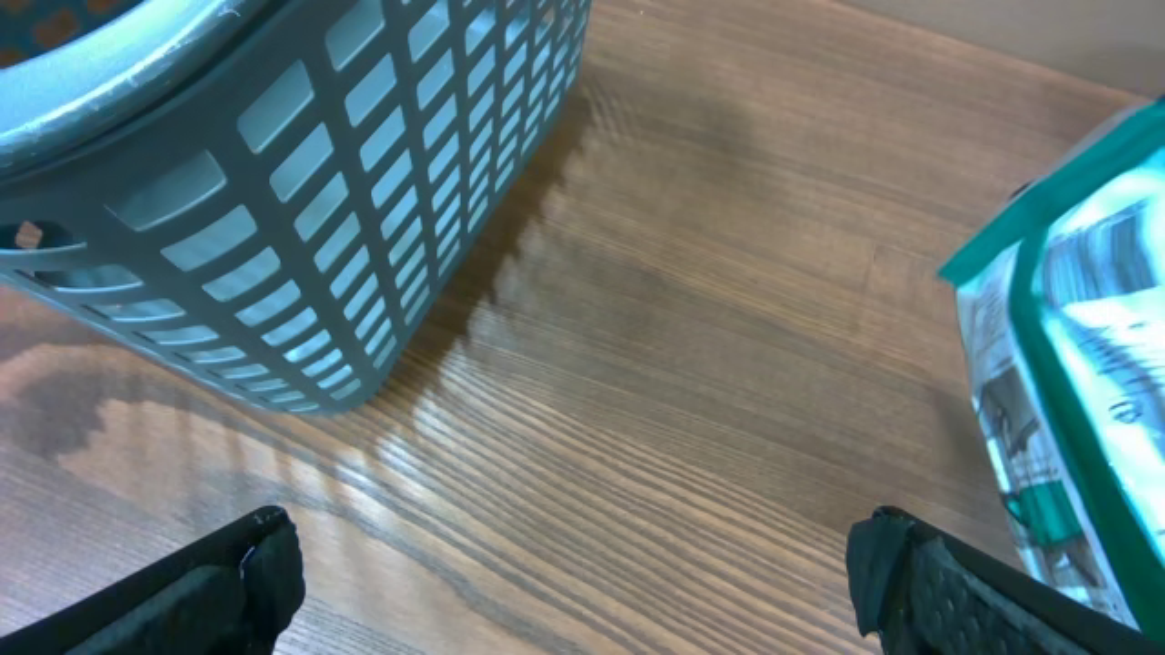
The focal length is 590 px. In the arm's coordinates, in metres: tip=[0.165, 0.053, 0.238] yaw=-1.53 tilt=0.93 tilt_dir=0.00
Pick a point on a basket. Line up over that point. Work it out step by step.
Basket: pixel (272, 201)
Where the gripper would land: (552, 602)
Gap right in the picture: about -0.090 m
Gap up in the picture: about 0.100 m
Picture right, in the arm's axes = (cos(yaw), sin(yaw)) = (cos(-1.53), sin(-1.53)) = (0.041, -0.999)
Picture up, in the arm's axes = (-sin(yaw), cos(yaw)) = (0.999, 0.041)
Move = gap right * picture right + gap up * picture up = -0.090 * (0.041, -0.999) + 0.100 * (0.999, 0.041) = (0.096, 0.094) m
Target = tip + move = (0.165, 0.053) + (0.096, 0.094) = (0.261, 0.147) m
Length of the move = sqrt(0.096^2 + 0.094^2) = 0.134 m
Lined up before moving (within 0.02 m)? 0.134 >= 0.02, so no
